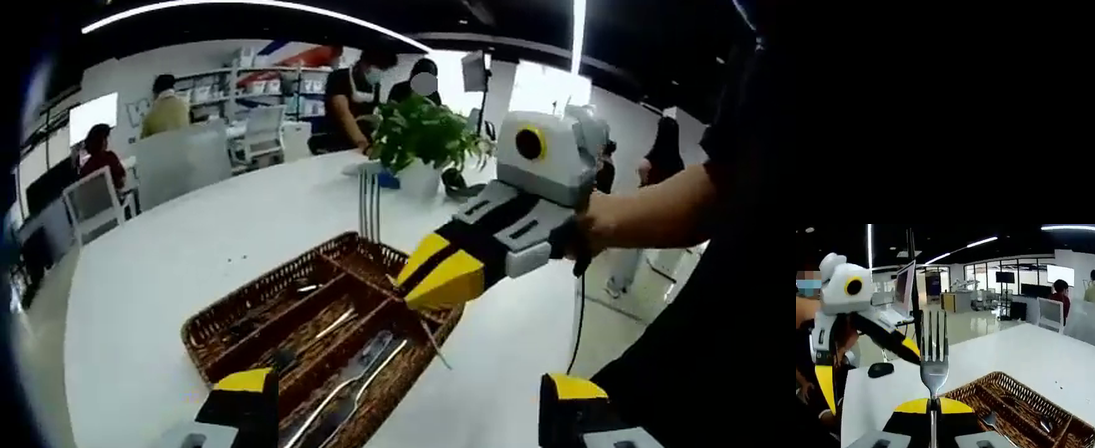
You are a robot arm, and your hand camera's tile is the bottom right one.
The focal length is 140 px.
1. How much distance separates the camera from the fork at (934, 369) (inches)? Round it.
5 inches
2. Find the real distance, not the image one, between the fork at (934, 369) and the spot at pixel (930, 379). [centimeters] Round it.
1 centimeter
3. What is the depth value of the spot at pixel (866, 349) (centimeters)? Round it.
257 centimeters
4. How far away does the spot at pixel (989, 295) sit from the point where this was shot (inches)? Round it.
207 inches
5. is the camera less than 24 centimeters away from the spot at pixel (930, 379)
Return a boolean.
true
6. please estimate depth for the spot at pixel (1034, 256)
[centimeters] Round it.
412 centimeters
